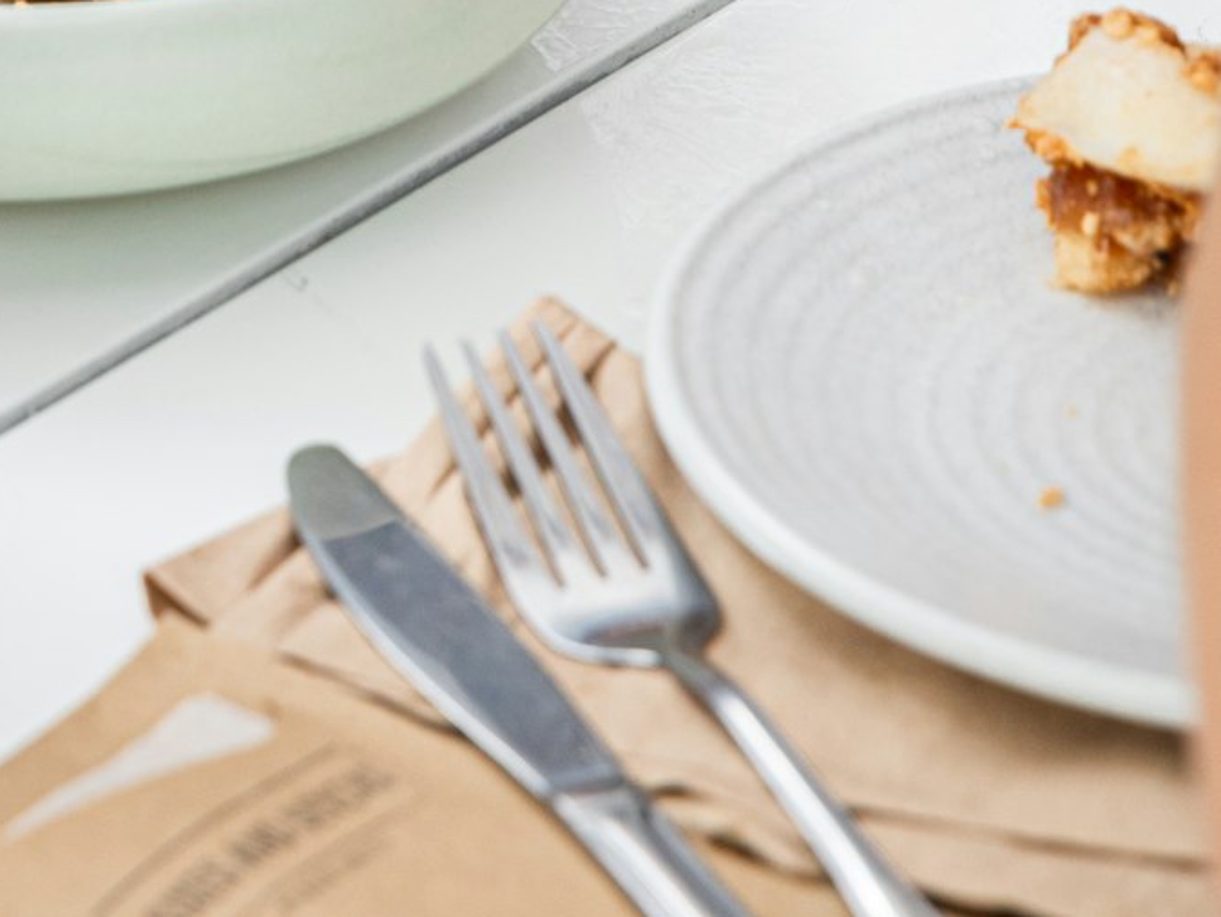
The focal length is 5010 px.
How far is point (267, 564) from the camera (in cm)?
86.4
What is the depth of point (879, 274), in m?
0.922
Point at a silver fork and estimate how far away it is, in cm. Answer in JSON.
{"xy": [671, 613], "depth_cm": 84.3}
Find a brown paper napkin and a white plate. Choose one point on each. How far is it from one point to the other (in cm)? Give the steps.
Brown paper napkin: pixel (830, 694), depth ≈ 83.2 cm
White plate: pixel (937, 408), depth ≈ 89.0 cm
Difference in the image plane ≈ 4.7 cm
Depth difference = 89.0 - 83.2 = 5.8 cm
Distance = √(difference in the image plane² + depth difference²) = √(4.7² + 5.8²) = 7.5 cm
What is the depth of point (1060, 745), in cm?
82.6
